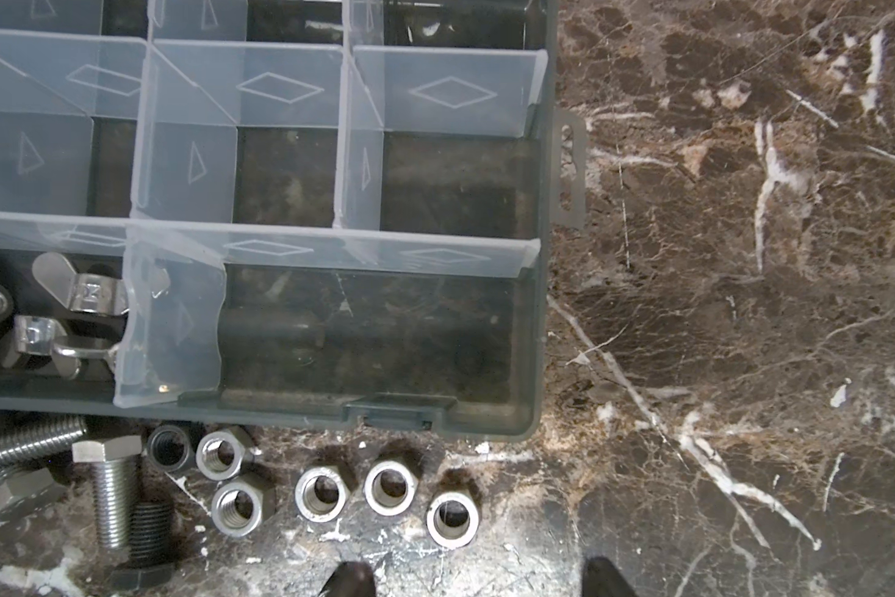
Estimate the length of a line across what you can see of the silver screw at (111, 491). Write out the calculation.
Physical span ~ 4.9 cm
Edge pixels: (106, 439), (118, 549)
Span in the image = sqrt((118 - 106)**2 + (549 - 439)**2) = 111 px
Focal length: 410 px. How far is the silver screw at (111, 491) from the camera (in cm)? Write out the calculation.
Distance = focal length * physical span / span in the image = 410 * 4.9 / 111 = 18.1 cm
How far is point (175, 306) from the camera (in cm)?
16.6
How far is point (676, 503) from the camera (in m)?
0.198
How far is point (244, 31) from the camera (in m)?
0.203
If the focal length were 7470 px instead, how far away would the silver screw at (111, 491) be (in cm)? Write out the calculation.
Distance = focal length * physical span / span in the image = 7470 * 4.9 / 111 = 329.8 cm
